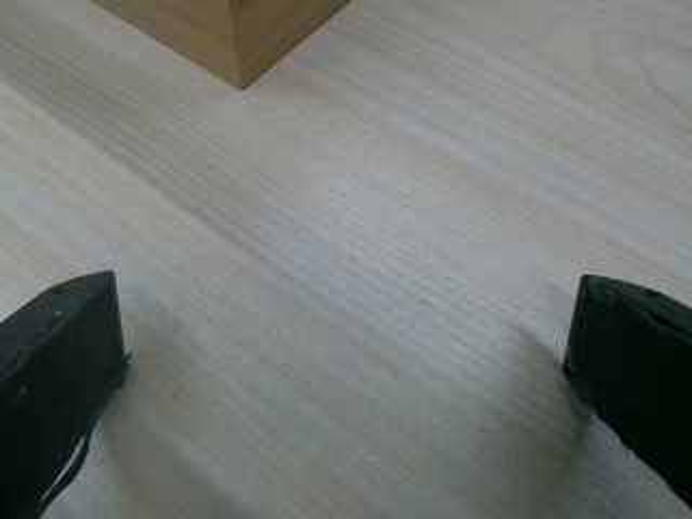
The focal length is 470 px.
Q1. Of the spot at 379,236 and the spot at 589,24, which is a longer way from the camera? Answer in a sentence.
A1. When the spot at 379,236 and the spot at 589,24 are compared by camera distance, the farther is the spot at 589,24.

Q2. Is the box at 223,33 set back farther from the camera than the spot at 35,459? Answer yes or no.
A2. Yes.

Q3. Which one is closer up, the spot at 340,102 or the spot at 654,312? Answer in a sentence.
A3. Comparing how far the spot at 340,102 and the spot at 654,312 are from the camera, the nearer is the spot at 654,312.

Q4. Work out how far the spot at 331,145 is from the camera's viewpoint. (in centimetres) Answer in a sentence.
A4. Seen from the camera, the spot at 331,145 lies at a depth of 12cm.

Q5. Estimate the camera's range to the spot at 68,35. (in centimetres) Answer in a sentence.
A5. The image puts the spot at 68,35 at a depth of 14cm.

